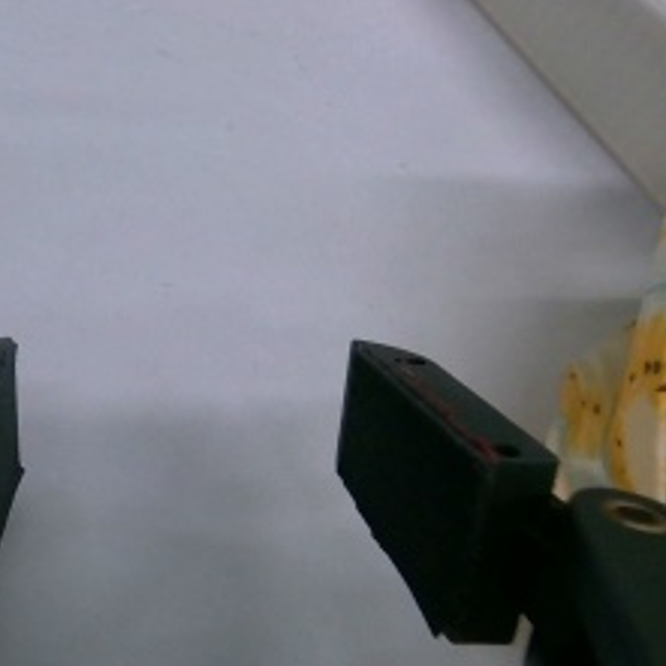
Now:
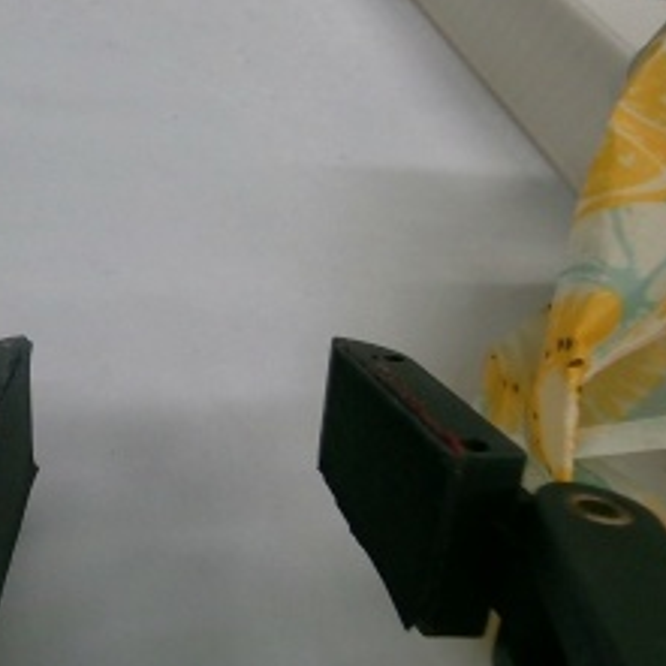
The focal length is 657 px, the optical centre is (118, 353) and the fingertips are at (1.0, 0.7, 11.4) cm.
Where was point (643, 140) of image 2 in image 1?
out of view
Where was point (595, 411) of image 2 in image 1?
out of view
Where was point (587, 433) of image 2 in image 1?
out of view
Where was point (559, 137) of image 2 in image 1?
[637, 145]
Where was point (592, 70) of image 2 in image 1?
out of view
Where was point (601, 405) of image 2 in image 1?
out of view
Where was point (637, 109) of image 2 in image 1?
out of view
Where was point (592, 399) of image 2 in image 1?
out of view
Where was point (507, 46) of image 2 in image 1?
[578, 51]
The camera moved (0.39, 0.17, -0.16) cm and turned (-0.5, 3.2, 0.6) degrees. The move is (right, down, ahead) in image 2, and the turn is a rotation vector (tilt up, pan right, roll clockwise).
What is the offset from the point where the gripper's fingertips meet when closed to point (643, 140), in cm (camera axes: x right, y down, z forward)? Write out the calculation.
In image 1: out of view, so can't triangulate
Estimated depth ≈ 11.9 cm
Right of the camera = (x − centre x) × depth / focal length = (643 − 118) × 11.9 / 657 = 9.5 cm
Down from the camera = (y − centre y) × depth / focal length = (140 − 353) × 11.9 / 657 = -3.9 cm
Offset = (right, down, depth) − fingertips = (9.5, -3.9, 11.9) − (1.0, 0.7, 11.4) = (8.5, -4.6, 0.5) cm
Between the fingers? no
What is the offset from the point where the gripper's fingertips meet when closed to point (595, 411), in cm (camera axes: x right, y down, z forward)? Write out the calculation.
In image 1: out of view, so can't triangulate
Estimated depth ≈ 11.9 cm
Right of the camera = (x − centre x) × depth / focal length = (595 − 118) × 11.9 / 657 = 8.6 cm
Down from the camera = (y − centre y) × depth / focal length = (411 − 353) × 11.9 / 657 = 1.1 cm
Offset = (right, down, depth) − fingertips = (8.6, 1.1, 11.9) − (1.0, 0.7, 11.4) = (7.6, 0.4, 0.5) cm
Between the fingers? no
